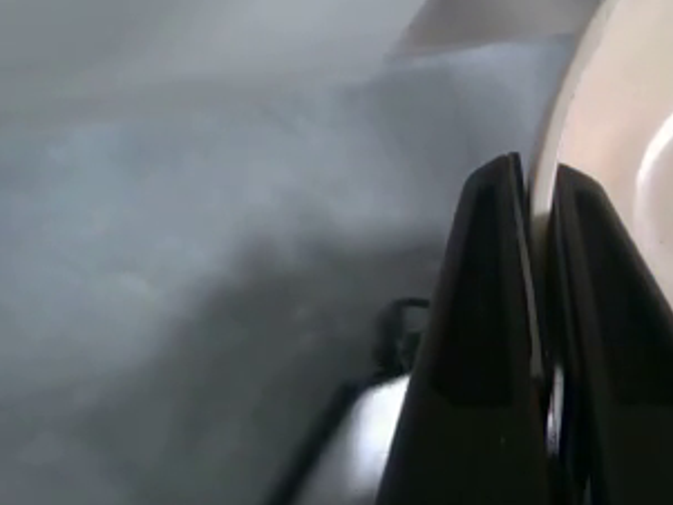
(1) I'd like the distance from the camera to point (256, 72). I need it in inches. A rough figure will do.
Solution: 23 inches
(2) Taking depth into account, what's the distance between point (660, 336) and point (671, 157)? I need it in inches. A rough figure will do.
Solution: 4 inches
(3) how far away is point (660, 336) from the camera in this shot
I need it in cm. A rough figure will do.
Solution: 8 centimeters
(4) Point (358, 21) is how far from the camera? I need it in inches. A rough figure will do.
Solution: 20 inches
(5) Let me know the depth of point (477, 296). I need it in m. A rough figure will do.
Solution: 0.09 meters
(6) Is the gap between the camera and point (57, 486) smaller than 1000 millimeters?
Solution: yes
